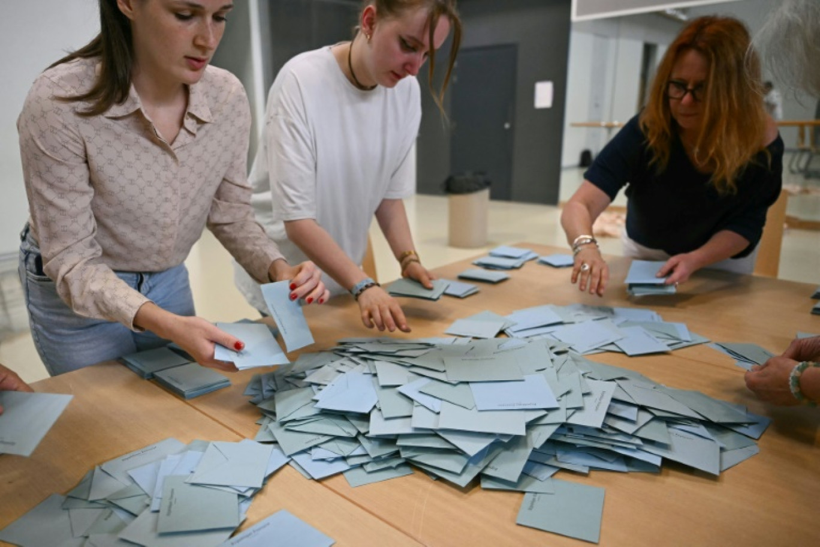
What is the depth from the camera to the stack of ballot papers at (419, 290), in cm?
159.2
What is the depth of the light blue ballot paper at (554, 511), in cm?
75.4
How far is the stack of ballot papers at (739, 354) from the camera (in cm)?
123.8
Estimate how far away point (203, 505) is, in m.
0.75
